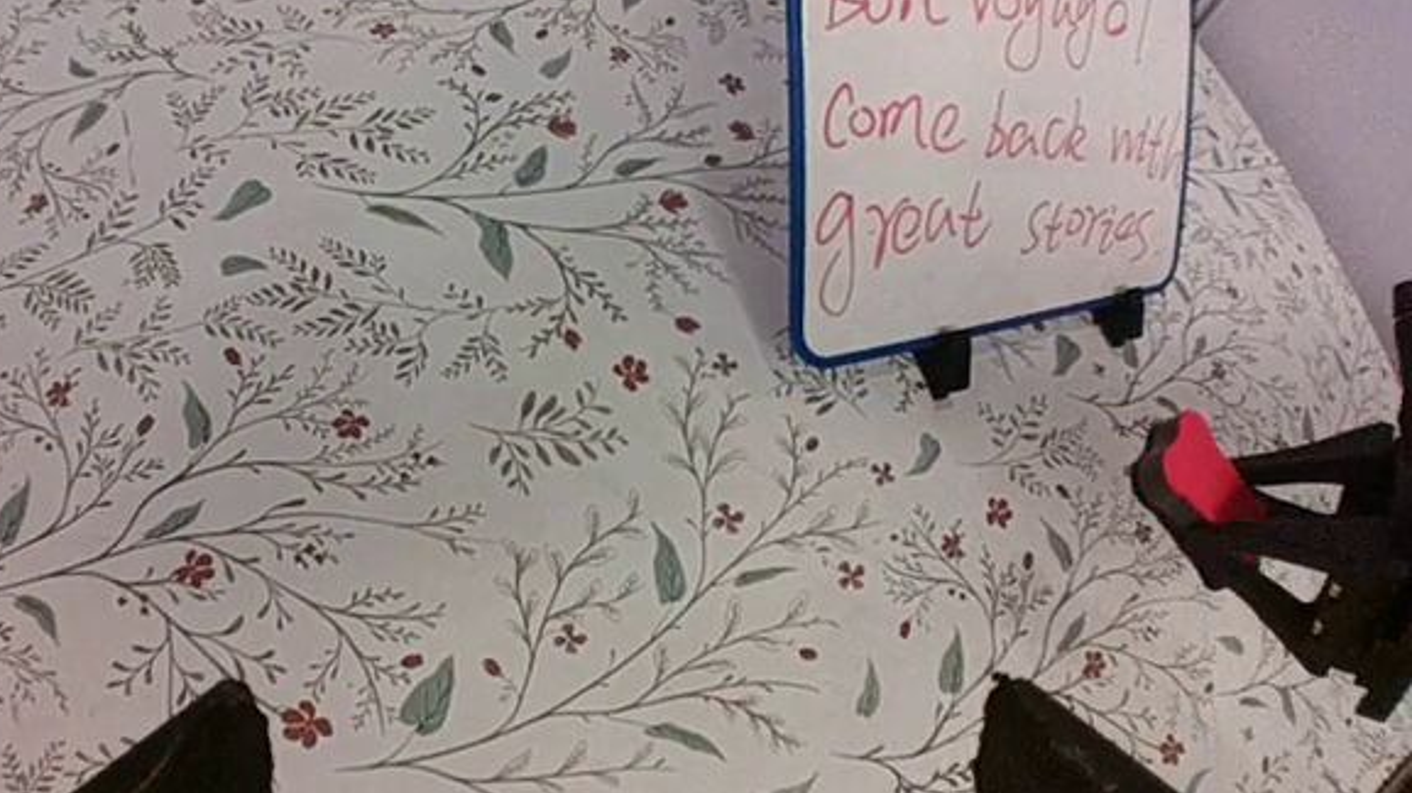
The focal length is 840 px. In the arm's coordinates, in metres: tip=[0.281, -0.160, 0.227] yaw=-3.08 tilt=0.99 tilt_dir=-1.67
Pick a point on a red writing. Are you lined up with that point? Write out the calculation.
Red writing: pixel (869, 123)
Spot straight below the gripper: (488, 747)
Gap right in the picture: about 0.141 m
Gap up in the picture: about 0.248 m
Picture right, in the arm's axes = (cos(yaw), sin(yaw)) = (cos(-3.08), sin(-3.08)) = (-0.998, -0.062)
Picture up, in the arm's axes = (-sin(yaw), cos(yaw)) = (0.062, -0.998)
Move = gap right * picture right + gap up * picture up = 0.141 * (-0.998, -0.062) + 0.248 * (0.062, -0.998) = (-0.125, -0.256) m
New position = tip + move = (0.281, -0.160) + (-0.125, -0.256) = (0.156, -0.416) m
Length of the move = sqrt((-0.125)^2 + (-0.256)^2) = 0.285 m
Lined up (within 0.02 m)? 0.285 >= 0.02, so no
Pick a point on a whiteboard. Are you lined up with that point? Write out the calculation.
Whiteboard: pixel (989, 69)
Spot straight below the gripper: (488, 747)
Gap right in the picture: about 0.206 m
Gap up in the picture: about 0.284 m
Picture right, in the arm's axes = (cos(yaw), sin(yaw)) = (cos(-3.08), sin(-3.08)) = (-0.998, -0.062)
Picture up, in the arm's axes = (-sin(yaw), cos(yaw)) = (0.062, -0.998)
Move = gap right * picture right + gap up * picture up = 0.206 * (-0.998, -0.062) + 0.284 * (0.062, -0.998) = (-0.188, -0.296) m
New position = tip + move = (0.281, -0.160) + (-0.188, -0.296) = (0.093, -0.456) m
Length of the move = sqrt((-0.188)^2 + (-0.296)^2) = 0.351 m
Lined up (within 0.02 m)? 0.351 >= 0.02, so no
